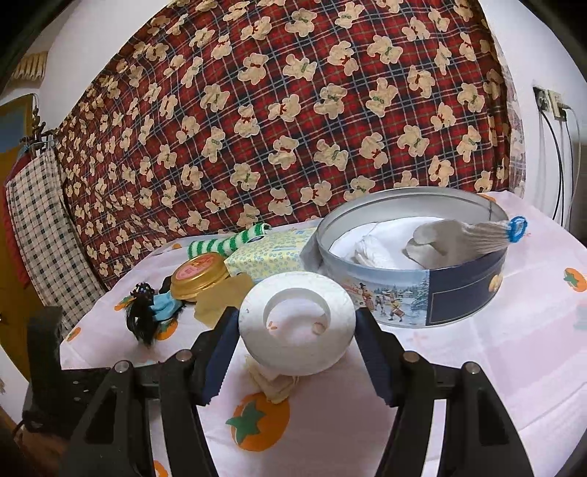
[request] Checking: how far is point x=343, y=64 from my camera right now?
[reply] Maybe 0.315 meters.
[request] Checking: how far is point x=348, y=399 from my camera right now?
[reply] Maybe 0.153 meters.
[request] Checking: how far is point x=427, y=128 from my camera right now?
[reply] Maybe 0.371 meters.
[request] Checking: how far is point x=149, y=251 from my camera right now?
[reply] Maybe 0.764 meters.
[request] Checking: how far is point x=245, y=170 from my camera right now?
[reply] Maybe 0.485 meters.
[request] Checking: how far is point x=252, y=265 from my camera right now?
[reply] Maybe 0.321 meters.
